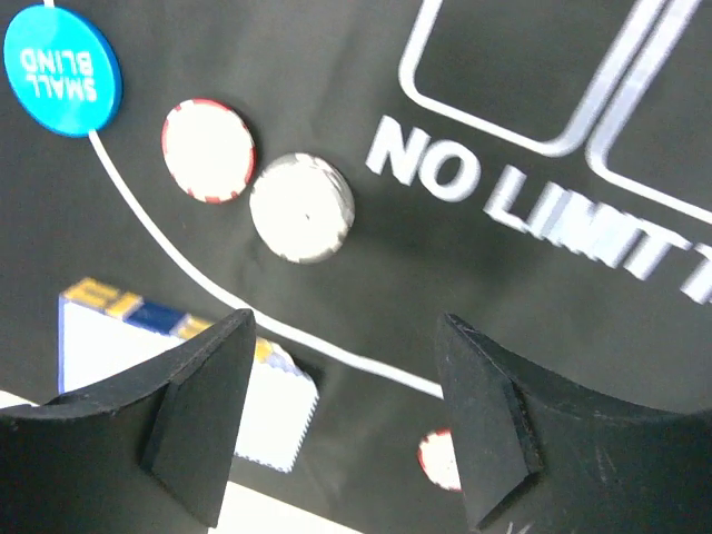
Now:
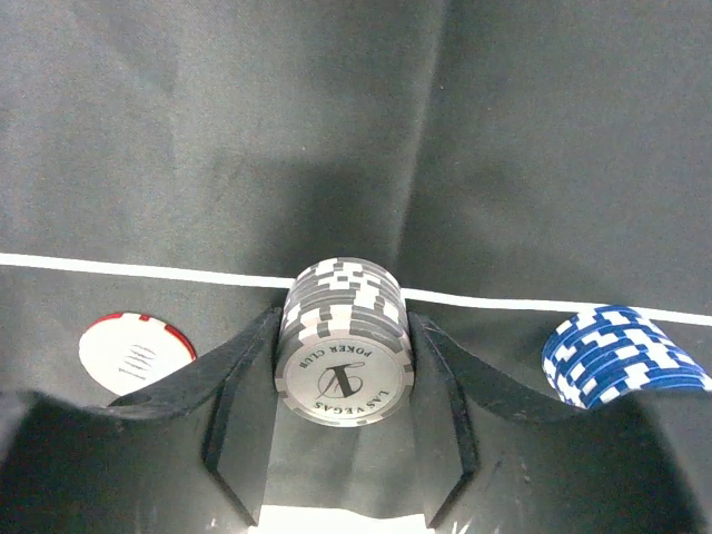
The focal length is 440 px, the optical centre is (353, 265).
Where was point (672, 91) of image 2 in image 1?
out of view
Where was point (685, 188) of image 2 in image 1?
out of view
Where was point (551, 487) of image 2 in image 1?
on the gripper
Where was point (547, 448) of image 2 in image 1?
on the gripper
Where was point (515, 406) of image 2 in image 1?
on the gripper
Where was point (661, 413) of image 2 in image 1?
on the gripper
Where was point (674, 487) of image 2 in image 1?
on the gripper
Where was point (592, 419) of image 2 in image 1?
on the gripper
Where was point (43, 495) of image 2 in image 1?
on the gripper
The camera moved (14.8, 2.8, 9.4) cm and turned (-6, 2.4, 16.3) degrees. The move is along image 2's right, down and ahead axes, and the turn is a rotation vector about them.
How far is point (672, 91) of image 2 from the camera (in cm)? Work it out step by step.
Same point in image 1: out of view, so can't triangulate
Estimated depth ~ 11.3 cm
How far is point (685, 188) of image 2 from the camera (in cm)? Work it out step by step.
Same point in image 1: out of view, so can't triangulate
Estimated depth ~ 12.7 cm
